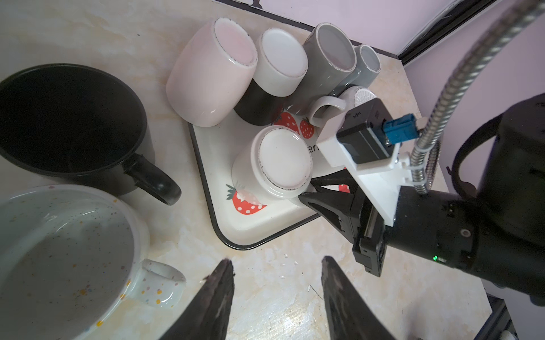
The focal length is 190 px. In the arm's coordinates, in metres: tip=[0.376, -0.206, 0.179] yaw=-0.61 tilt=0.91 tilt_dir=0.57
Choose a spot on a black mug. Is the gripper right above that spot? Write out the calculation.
Black mug: pixel (67, 118)
Spot straight below the gripper: (214, 252)
Error right in the image ≈ -0.144 m
Error up in the image ≈ 0.107 m
Image right, in the arm's axes = (cos(yaw), sin(yaw)) = (cos(-0.61), sin(-0.61)) = (0.820, -0.573)
Image up, in the arm's axes = (-sin(yaw), cos(yaw)) = (0.573, 0.820)
Move = error right · image right + error up · image up = -0.144 · (0.820, -0.573) + 0.107 · (0.573, 0.820) = (-0.057, 0.170) m
Target = tip + move = (0.376, -0.206) + (-0.057, 0.170) = (0.319, -0.036) m
Distance to move = √((-0.057)² + 0.170²) = 0.179 m
Lined up (within 0.02 m)? 0.179 ≥ 0.02, so no
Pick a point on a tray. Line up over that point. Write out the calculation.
Tray: pixel (245, 227)
Spot straight below the gripper: (214, 252)
Error right in the image ≈ 0.037 m
Error up in the image ≈ 0.028 m
Image right, in the arm's axes = (cos(yaw), sin(yaw)) = (cos(-0.61), sin(-0.61)) = (0.820, -0.573)
Image up, in the arm's axes = (-sin(yaw), cos(yaw)) = (0.573, 0.820)
Move = error right · image right + error up · image up = 0.037 · (0.820, -0.573) + 0.028 · (0.573, 0.820) = (0.046, 0.002) m
Target = tip + move = (0.376, -0.206) + (0.046, 0.002) = (0.422, -0.204) m
Distance to move = √(0.046² + 0.002²) = 0.046 m
Lined up before the move (within 0.02 m)? 0.046 ≥ 0.02, so no
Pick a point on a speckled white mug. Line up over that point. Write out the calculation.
Speckled white mug: pixel (59, 258)
Spot straight below the gripper: (214, 252)
Error right in the image ≈ -0.135 m
Error up in the image ≈ 0.000 m
Image right, in the arm's axes = (cos(yaw), sin(yaw)) = (cos(-0.61), sin(-0.61)) = (0.820, -0.573)
Image up, in the arm's axes = (-sin(yaw), cos(yaw)) = (0.573, 0.820)
Move = error right · image right + error up · image up = -0.135 · (0.820, -0.573) + 0.000 · (0.573, 0.820) = (-0.111, 0.077) m
Target = tip + move = (0.376, -0.206) + (-0.111, 0.077) = (0.265, -0.129) m
Distance to move = √((-0.111)² + 0.077²) = 0.135 m
Lined up before the move (within 0.02 m)? 0.135 ≥ 0.02, so no
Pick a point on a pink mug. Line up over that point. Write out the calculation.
Pink mug: pixel (212, 74)
Spot straight below the gripper: (214, 252)
Error right in the image ≈ -0.035 m
Error up in the image ≈ 0.157 m
Image right, in the arm's axes = (cos(yaw), sin(yaw)) = (cos(-0.61), sin(-0.61)) = (0.820, -0.573)
Image up, in the arm's axes = (-sin(yaw), cos(yaw)) = (0.573, 0.820)
Move = error right · image right + error up · image up = -0.035 · (0.820, -0.573) + 0.157 · (0.573, 0.820) = (0.061, 0.149) m
Target = tip + move = (0.376, -0.206) + (0.061, 0.149) = (0.437, -0.057) m
Distance to move = √(0.061² + 0.149²) = 0.161 m
Lined up before the move (within 0.02 m)? 0.161 ≥ 0.02, so no
